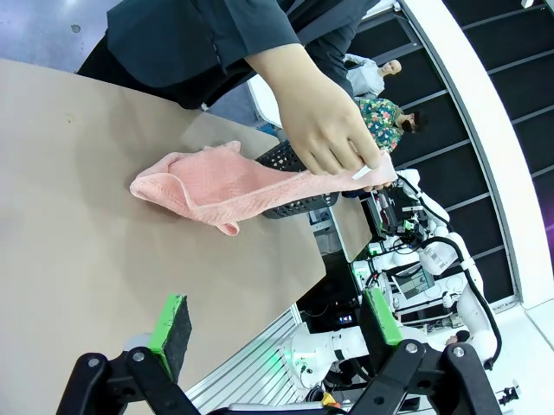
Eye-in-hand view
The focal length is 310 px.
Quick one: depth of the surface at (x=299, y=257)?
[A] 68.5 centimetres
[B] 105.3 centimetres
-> [B]
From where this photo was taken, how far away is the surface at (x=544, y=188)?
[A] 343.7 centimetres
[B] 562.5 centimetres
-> [A]
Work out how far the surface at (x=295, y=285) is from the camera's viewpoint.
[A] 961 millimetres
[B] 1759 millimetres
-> [A]
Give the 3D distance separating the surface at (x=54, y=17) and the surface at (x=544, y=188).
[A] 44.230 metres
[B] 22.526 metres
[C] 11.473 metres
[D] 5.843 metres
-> [D]
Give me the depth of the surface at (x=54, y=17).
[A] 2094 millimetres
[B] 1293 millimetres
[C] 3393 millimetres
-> [B]
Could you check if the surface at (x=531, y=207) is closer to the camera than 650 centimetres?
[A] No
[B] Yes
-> [B]
